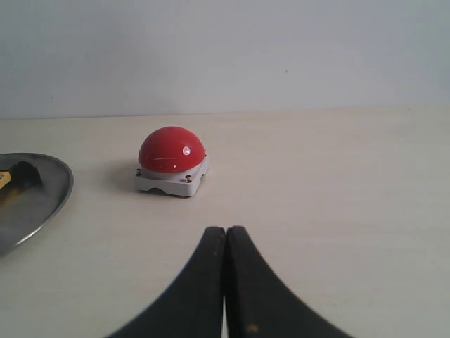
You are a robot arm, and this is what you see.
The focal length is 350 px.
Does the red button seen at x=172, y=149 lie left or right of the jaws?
Left.

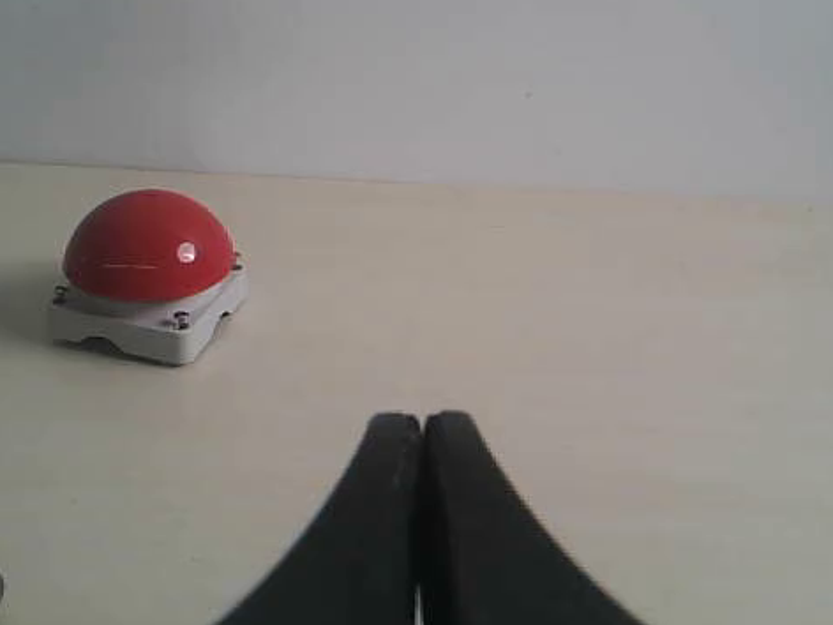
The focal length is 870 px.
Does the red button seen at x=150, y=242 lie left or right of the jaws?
Left.

